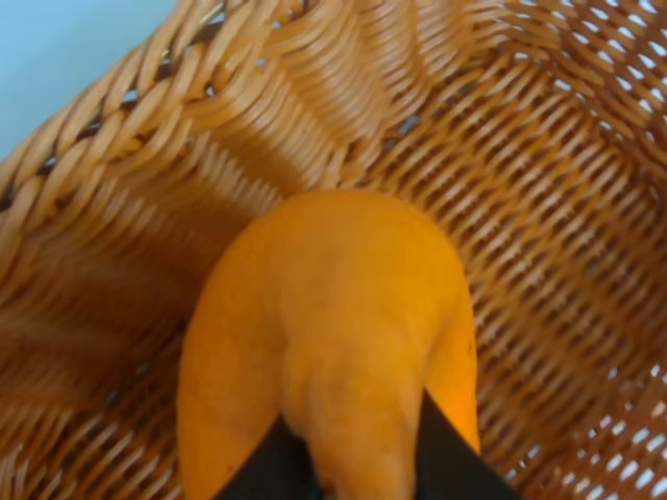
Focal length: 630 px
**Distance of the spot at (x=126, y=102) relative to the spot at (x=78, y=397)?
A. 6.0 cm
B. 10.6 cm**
B

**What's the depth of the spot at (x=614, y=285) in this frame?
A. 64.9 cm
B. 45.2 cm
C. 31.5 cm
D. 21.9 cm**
D

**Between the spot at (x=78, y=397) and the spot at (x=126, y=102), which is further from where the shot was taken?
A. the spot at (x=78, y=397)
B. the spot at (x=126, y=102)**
A

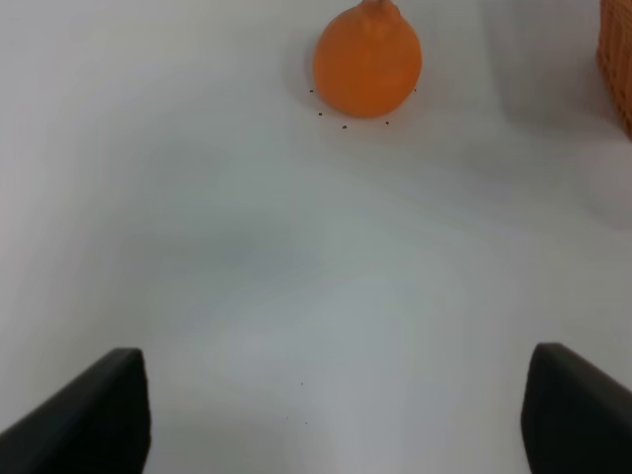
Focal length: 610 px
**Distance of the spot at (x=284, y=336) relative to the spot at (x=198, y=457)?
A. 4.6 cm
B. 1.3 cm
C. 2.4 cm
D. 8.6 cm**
D

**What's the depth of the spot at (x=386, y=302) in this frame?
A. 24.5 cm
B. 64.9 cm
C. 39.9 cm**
C

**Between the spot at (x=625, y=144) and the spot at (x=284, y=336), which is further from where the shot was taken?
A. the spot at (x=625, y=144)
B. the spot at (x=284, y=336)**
A

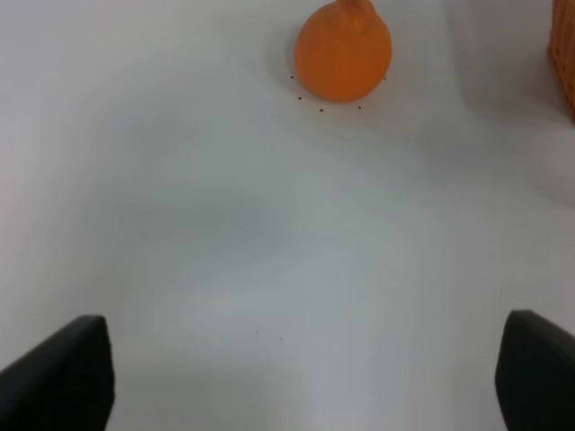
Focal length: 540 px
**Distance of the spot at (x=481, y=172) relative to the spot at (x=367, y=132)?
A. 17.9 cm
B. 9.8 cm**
B

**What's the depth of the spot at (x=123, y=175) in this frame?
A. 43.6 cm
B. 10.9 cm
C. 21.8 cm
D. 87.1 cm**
A

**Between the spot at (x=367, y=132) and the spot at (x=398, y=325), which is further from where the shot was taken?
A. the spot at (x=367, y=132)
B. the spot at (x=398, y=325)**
A

